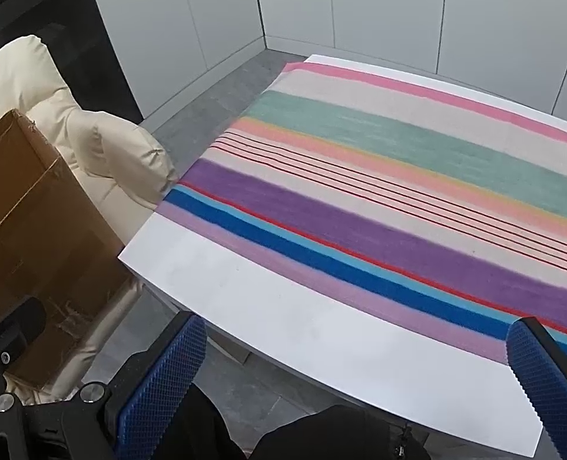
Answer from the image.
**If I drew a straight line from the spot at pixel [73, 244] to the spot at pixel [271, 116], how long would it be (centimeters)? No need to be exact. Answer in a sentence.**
Measured point to point, the spot at pixel [73, 244] and the spot at pixel [271, 116] are 37 centimeters apart.

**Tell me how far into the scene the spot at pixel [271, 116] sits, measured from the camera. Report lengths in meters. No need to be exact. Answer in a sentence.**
The spot at pixel [271, 116] is at a depth of 0.58 meters.

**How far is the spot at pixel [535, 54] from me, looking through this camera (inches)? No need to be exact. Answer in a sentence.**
The spot at pixel [535, 54] appears at a camera distance of 34 inches.

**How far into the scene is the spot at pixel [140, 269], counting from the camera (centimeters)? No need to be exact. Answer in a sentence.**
In this image, the depth of the spot at pixel [140, 269] is roughly 45 centimeters.

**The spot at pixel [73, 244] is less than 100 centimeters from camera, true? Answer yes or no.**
Yes.

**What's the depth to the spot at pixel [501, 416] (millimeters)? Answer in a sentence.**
In camera coordinates, the spot at pixel [501, 416] has a depth of 266 millimeters.

